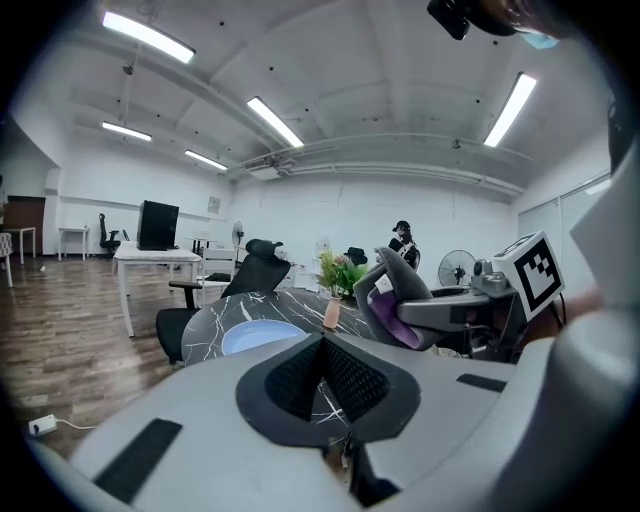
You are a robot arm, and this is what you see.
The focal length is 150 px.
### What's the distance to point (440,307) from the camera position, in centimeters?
About 12.7 cm

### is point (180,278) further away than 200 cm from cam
Yep

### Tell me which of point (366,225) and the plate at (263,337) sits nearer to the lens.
The plate at (263,337)

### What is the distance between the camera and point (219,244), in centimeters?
About 465.4 cm

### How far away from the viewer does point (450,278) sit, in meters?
About 2.145 m

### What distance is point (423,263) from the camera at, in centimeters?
About 251.1 cm

